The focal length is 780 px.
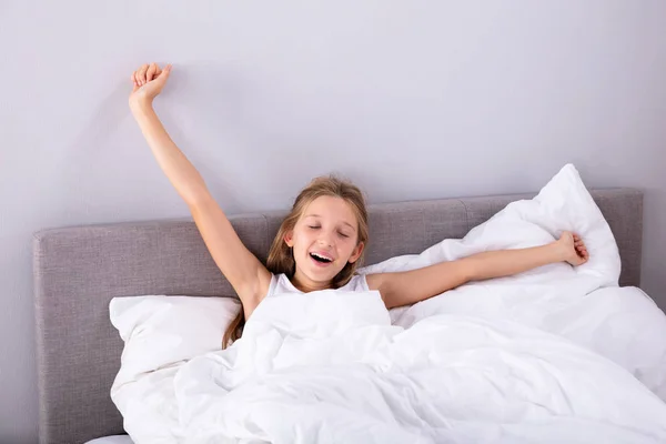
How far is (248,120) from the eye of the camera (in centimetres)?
203

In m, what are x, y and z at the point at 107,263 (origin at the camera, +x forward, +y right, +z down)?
(1.84, -0.53, 0.10)

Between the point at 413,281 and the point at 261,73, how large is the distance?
0.67 meters

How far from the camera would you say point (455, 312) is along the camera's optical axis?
1986 millimetres

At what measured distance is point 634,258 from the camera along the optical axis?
8.03 feet

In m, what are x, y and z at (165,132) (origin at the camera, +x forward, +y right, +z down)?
(1.88, -0.40, -0.22)

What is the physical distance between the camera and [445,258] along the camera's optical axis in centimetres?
212

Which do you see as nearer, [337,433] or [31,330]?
[337,433]

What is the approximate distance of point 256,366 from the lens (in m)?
1.67

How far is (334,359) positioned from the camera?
1.67 m

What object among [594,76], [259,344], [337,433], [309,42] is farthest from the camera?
[594,76]

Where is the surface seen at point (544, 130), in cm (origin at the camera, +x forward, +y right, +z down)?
(240, 65, -28)

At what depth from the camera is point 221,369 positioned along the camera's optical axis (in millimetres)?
1689

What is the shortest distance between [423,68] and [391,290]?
64 centimetres

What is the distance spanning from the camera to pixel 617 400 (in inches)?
60.2

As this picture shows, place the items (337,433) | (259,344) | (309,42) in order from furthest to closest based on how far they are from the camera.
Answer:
(309,42) → (259,344) → (337,433)

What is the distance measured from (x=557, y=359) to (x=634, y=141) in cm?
117

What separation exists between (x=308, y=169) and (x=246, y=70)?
31 cm

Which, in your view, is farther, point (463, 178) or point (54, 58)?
point (463, 178)

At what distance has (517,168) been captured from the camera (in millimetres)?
2381

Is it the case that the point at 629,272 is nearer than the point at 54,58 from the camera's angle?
No

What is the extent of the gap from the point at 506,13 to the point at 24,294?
1.53m

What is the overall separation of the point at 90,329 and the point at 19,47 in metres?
0.67
